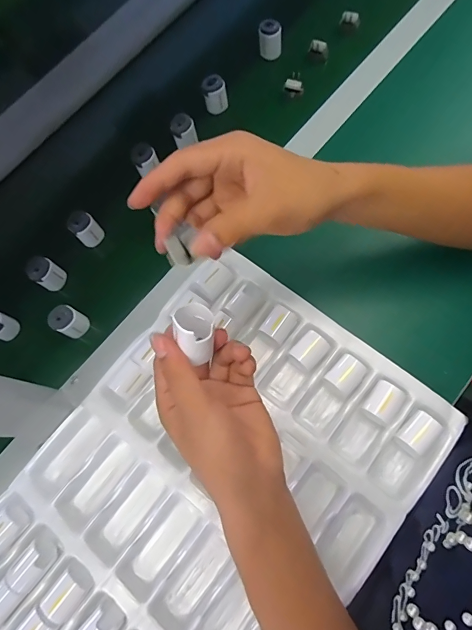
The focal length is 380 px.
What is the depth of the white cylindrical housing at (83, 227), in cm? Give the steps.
Edge pixels: (71, 214), (100, 243)
Physical span ≈ 5.3 cm
Apparent span = √((100 - 71)² + (243 - 214)²) = 41 px
Depth = focal length × physical span / apparent span = 380 × 5.3 / 41 = 49.1 cm
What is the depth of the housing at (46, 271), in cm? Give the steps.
Edge pixels: (27, 262), (65, 284)
Physical span ≈ 5.4 cm
Apparent span = √((65 - 27)² + (284 - 262)²) = 44 px
Depth = focal length × physical span / apparent span = 380 × 5.4 / 44 = 46.6 cm
